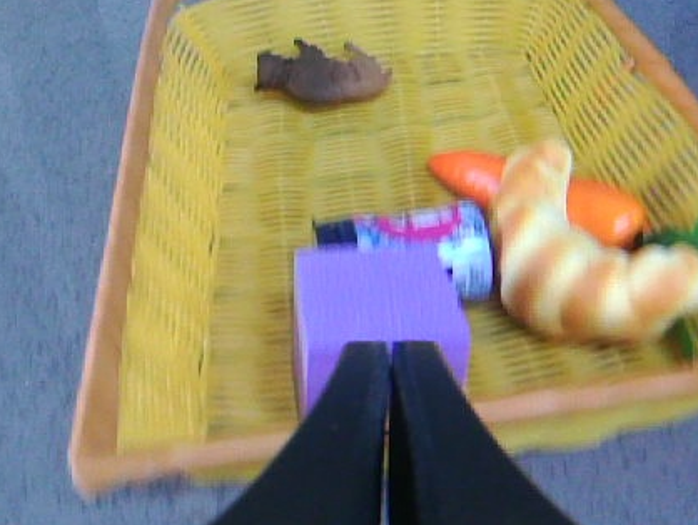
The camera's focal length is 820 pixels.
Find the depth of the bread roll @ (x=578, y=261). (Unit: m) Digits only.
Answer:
0.344
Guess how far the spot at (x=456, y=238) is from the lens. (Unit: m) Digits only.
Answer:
0.367
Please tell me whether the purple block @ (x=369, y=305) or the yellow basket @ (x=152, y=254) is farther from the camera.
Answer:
yellow basket
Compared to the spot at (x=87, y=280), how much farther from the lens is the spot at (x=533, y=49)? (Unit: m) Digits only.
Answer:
0.122
